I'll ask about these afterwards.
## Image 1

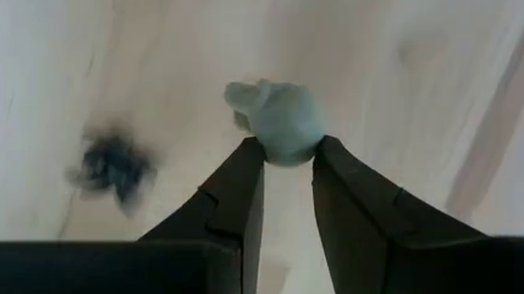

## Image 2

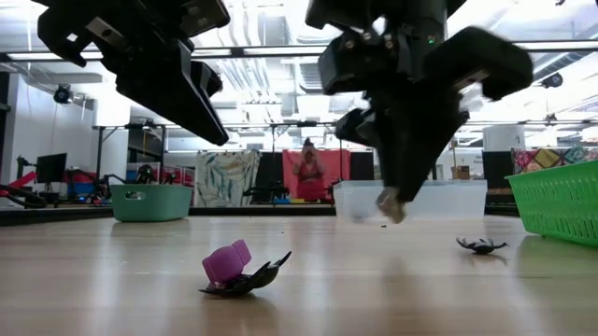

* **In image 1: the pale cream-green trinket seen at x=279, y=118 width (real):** 2.0 cm.
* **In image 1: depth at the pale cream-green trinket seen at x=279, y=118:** 10.4 cm.
